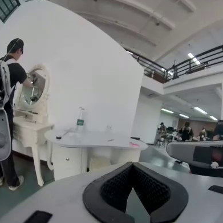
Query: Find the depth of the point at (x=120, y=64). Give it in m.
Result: 1.29
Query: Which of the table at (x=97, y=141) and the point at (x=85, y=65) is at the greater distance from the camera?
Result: point at (x=85, y=65)
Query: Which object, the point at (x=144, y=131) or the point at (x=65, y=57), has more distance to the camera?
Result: point at (x=144, y=131)
